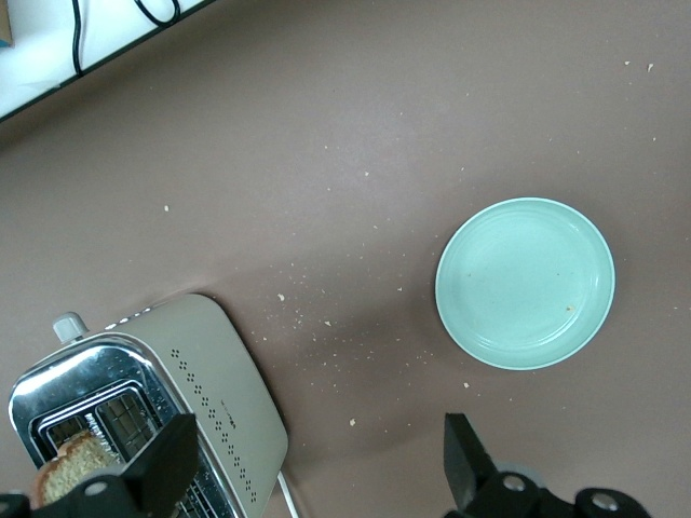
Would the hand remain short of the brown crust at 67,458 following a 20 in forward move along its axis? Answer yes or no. no
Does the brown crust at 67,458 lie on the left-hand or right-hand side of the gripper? left
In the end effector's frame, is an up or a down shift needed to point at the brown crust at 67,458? down
